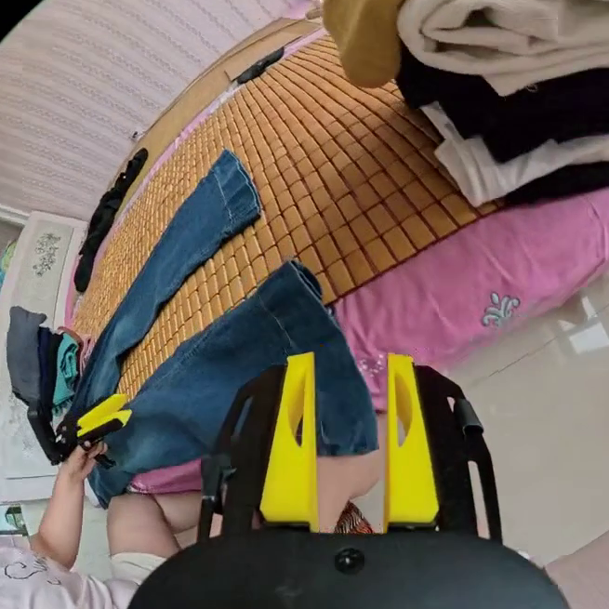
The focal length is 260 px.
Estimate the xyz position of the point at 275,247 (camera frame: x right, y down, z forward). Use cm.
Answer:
(-3.7, -7.2, 33.4)

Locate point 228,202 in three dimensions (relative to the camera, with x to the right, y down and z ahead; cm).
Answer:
(-12.8, -17.0, 41.8)

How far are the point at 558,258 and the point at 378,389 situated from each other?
0.227 m

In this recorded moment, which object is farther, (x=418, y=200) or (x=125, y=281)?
(x=125, y=281)

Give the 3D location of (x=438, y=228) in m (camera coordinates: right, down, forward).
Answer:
(0.122, -0.077, 0.223)

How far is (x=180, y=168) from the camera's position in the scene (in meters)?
0.646

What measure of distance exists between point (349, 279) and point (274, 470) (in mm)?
220

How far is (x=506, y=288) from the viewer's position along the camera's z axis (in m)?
0.191

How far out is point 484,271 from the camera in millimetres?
197

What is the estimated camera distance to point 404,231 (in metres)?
0.244

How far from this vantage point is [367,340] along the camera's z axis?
24.0 centimetres

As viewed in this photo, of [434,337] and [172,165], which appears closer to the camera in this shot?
[434,337]

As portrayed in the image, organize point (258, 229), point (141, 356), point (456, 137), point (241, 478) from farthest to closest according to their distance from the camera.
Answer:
point (141, 356) → point (258, 229) → point (456, 137) → point (241, 478)

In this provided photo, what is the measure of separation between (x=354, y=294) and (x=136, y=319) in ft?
1.693

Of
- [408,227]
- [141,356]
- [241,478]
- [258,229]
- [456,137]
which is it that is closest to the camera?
[241,478]

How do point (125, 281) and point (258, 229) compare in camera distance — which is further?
point (125, 281)

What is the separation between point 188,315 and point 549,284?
0.478 metres

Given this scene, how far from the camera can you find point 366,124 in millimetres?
314

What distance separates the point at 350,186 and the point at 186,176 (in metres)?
0.490

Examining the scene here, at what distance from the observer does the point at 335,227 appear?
0.956 ft

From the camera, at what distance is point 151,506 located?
1.625 ft

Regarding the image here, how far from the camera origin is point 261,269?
0.338 m

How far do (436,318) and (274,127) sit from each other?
0.445 meters
